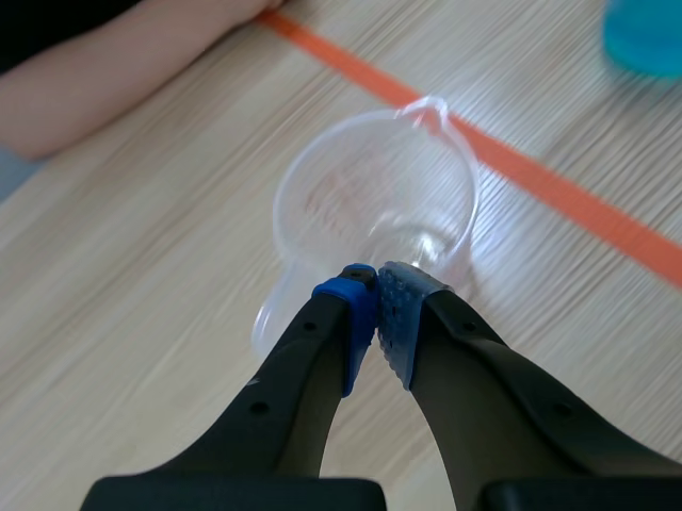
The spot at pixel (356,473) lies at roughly 22.1 cm from the camera.
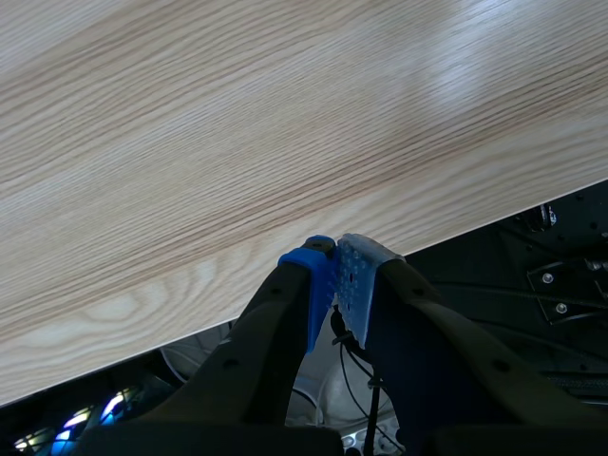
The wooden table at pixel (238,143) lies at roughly 20.2 cm from the camera.
